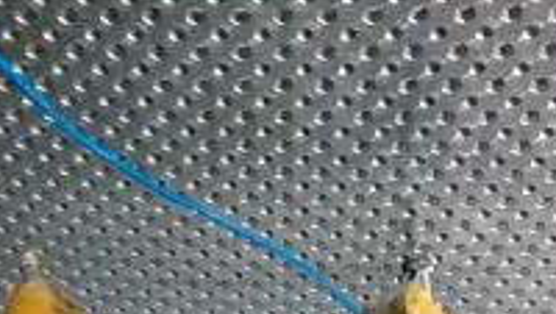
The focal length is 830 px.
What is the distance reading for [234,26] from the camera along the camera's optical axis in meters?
0.39

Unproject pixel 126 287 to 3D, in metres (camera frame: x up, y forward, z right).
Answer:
(-0.084, 0.530, -0.098)

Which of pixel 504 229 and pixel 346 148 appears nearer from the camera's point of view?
pixel 346 148

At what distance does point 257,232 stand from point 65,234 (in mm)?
116

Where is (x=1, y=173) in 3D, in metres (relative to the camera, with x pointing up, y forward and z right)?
(-0.009, 0.462, -0.156)

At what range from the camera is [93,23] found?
1.280 ft

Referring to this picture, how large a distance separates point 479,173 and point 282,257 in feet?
0.41

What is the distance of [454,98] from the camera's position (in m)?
0.42

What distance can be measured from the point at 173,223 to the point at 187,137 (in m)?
0.07

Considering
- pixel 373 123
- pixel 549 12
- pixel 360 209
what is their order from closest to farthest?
pixel 549 12
pixel 373 123
pixel 360 209

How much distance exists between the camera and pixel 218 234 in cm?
49.2

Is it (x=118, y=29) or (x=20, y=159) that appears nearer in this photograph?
(x=118, y=29)

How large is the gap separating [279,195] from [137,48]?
123 millimetres

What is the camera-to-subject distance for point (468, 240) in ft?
1.61

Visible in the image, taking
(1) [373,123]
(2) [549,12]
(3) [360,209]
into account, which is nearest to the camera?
(2) [549,12]

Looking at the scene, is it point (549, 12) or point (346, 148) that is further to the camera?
point (346, 148)

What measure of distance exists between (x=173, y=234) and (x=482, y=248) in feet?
0.59

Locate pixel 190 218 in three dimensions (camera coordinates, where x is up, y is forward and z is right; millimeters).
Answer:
(-36, 483, -51)

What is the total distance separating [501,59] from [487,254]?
14.2 centimetres

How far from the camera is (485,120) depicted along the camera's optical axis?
429 millimetres

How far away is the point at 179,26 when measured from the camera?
0.39m

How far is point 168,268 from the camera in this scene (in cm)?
51.5

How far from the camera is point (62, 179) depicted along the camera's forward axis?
463 mm
